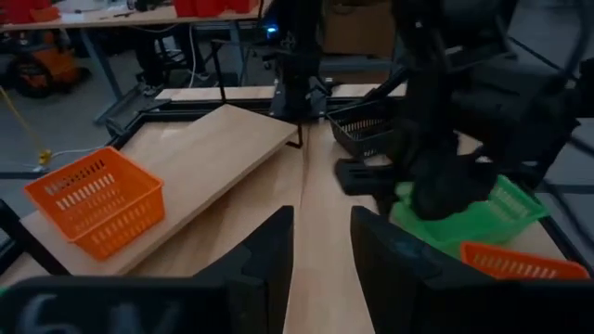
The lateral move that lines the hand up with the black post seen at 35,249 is twenty-four centimetres to the left.
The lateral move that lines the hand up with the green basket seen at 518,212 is twenty-seven centimetres to the right.
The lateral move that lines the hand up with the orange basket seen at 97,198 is thirty-one centimetres to the left.
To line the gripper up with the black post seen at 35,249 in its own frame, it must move ten centimetres down.
